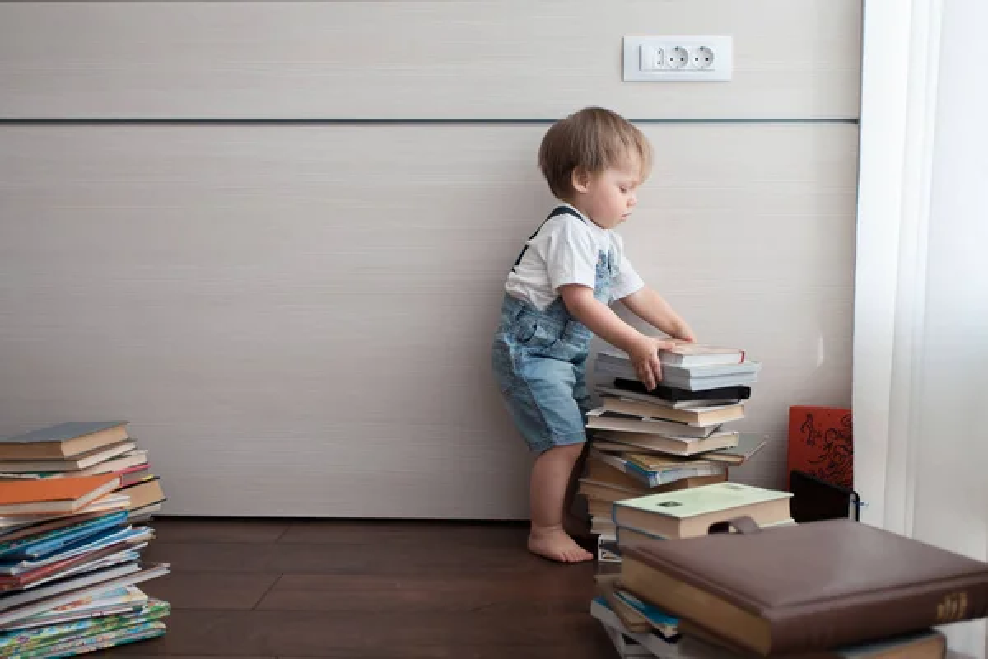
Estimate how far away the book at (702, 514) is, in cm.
117.4
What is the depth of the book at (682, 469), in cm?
152.6
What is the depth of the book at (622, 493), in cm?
157.8
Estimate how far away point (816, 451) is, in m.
1.71
